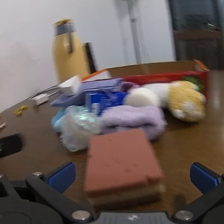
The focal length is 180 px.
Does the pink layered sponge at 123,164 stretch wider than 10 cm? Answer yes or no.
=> No.
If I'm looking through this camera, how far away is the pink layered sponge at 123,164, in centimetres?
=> 16.1
